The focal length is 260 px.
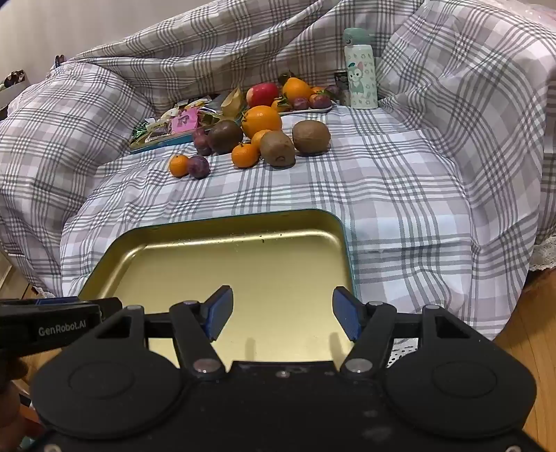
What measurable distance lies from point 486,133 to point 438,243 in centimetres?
16.5

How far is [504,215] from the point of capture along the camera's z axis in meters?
0.229

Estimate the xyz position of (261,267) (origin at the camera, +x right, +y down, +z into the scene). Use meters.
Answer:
(-0.025, 0.043, 0.282)

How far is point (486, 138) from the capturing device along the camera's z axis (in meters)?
0.247

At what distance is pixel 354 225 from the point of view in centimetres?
28.3

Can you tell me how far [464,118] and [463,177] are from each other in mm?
89

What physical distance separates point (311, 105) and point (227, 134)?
8.50 inches

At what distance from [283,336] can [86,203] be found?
1.621 feet

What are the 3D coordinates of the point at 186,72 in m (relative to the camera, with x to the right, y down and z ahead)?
(-0.255, -0.405, 0.551)

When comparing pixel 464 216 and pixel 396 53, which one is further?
pixel 396 53

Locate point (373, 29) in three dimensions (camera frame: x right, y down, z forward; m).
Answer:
(0.202, -0.451, 0.436)

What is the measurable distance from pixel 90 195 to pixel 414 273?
62.4cm

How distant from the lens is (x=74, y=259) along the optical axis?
339mm

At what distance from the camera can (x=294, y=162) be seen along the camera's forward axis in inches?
15.21

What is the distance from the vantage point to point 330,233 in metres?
0.289

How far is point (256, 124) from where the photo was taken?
421 mm

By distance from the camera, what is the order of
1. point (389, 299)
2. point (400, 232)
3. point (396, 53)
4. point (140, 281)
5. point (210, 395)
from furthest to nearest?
point (396, 53)
point (140, 281)
point (400, 232)
point (389, 299)
point (210, 395)

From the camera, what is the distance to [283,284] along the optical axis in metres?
0.262

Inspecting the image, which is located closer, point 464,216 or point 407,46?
point 464,216

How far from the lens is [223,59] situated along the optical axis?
52.7 centimetres

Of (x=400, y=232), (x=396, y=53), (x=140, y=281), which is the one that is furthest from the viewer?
(x=396, y=53)

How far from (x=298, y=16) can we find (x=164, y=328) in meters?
0.653

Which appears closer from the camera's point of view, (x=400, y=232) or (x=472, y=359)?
(x=472, y=359)
